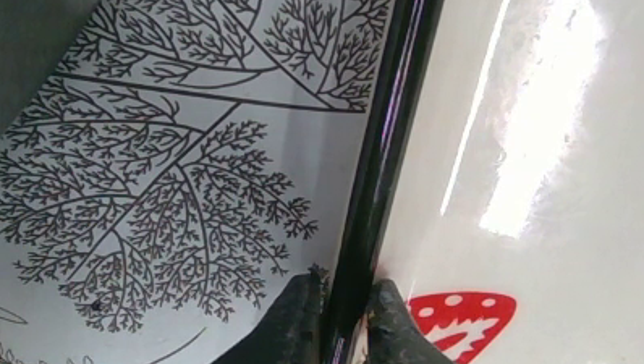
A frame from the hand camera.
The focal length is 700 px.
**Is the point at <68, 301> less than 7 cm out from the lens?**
no

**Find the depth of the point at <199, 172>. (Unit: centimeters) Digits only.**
13.6

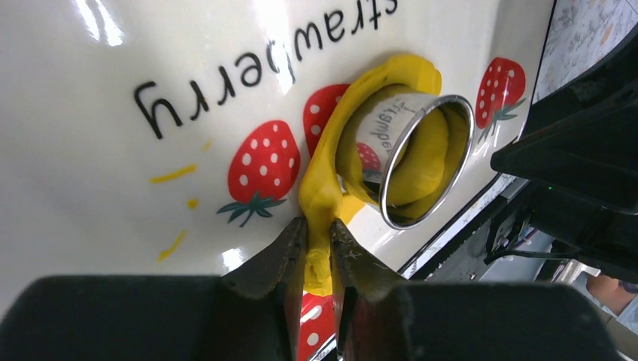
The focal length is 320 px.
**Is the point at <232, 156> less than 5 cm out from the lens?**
no

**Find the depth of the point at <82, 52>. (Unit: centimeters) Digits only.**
7.5

